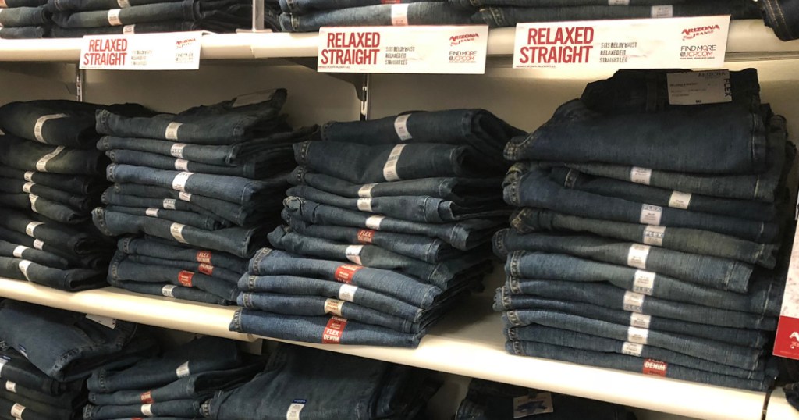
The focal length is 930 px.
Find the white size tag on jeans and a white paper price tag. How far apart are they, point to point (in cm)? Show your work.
White size tag on jeans: at (699, 87), depth ~ 125.2 cm
White paper price tag: at (623, 42), depth ~ 111.4 cm
Gap across the image ~ 14.1 cm
Depth gap = 125.2 - 111.4 = 13.8 cm
Straight-line distance = sqrt(gap across the image**2 + depth gap**2) = sqrt(14.1**2 + 13.8**2) = 19.7 cm
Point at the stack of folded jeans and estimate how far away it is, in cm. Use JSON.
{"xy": [651, 233], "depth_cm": 118.5}
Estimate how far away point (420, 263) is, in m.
1.33
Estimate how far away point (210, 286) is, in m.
1.54
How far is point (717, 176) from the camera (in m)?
1.15
